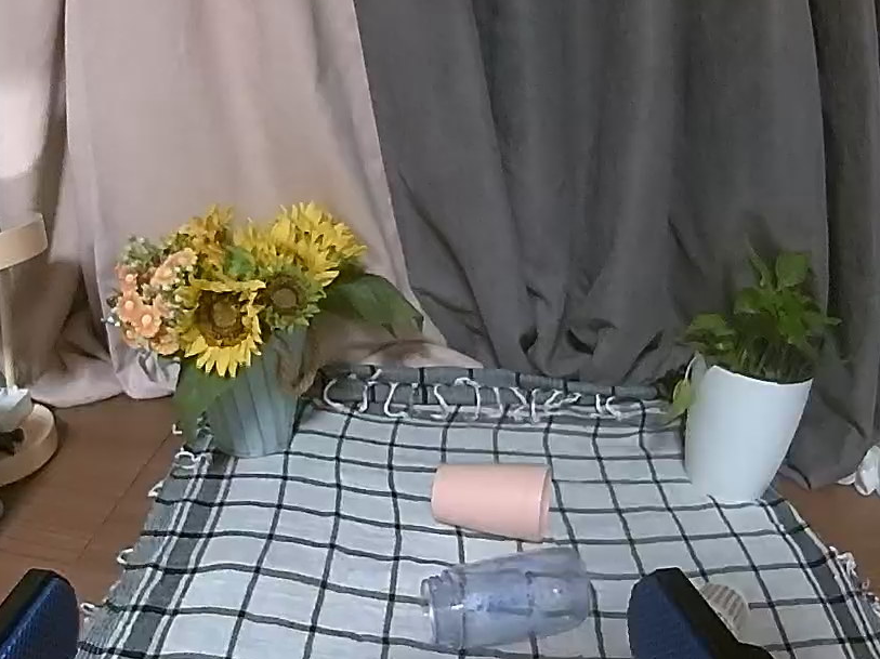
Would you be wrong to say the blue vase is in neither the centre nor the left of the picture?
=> Yes.
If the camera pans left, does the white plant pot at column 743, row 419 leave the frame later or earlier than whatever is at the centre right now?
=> Earlier.
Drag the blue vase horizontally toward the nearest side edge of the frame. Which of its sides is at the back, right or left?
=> Right.
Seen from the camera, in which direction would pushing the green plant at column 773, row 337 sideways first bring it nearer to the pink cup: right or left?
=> Left.
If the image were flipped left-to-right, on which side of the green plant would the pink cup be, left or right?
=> Right.
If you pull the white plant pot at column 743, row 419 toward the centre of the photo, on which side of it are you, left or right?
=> Left.
